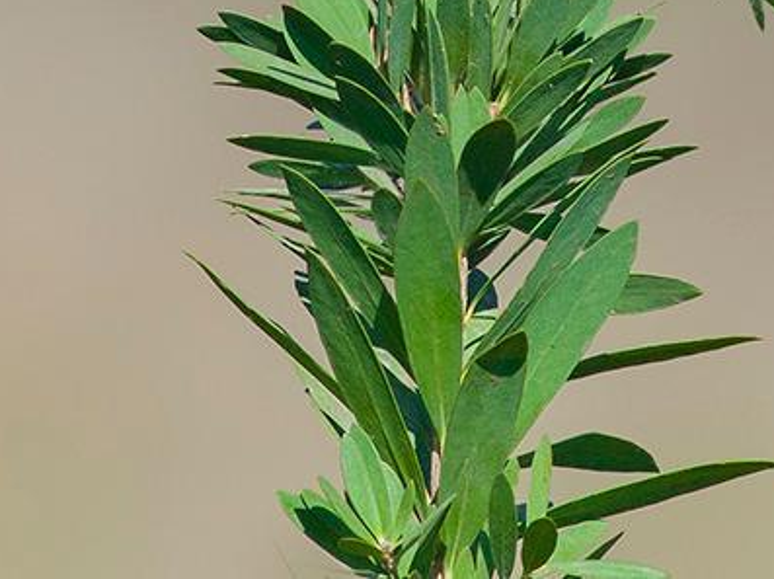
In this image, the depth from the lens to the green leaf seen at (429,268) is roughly 0.41 meters.
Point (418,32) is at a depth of 0.43 meters.
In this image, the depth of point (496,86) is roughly 0.43 meters.
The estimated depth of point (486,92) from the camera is 0.43 meters.
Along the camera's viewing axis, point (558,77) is 0.43 meters out.
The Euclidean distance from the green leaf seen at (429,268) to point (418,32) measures 0.04 meters.
